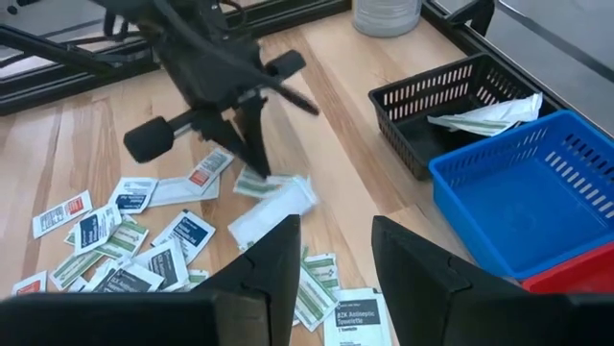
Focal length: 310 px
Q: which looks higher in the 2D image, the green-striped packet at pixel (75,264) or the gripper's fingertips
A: The gripper's fingertips
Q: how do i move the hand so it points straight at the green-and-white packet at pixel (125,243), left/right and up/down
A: Left 0.202 m, down 0.126 m
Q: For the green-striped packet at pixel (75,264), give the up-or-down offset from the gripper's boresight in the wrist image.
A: Down 0.143 m
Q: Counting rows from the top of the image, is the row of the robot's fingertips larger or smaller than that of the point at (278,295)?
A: Smaller
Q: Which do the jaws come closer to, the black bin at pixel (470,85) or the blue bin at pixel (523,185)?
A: The blue bin
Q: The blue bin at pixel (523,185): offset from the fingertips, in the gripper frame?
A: Right 0.207 m, down 0.066 m, forward 0.191 m
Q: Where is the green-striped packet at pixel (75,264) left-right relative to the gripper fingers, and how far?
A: Left 0.249 m
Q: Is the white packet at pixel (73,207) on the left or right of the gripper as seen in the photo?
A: Left
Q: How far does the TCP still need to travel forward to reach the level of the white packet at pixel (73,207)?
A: 0.226 m
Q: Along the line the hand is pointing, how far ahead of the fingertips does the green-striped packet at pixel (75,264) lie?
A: 0.166 m
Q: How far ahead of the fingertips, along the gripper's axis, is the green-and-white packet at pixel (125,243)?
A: 0.179 m
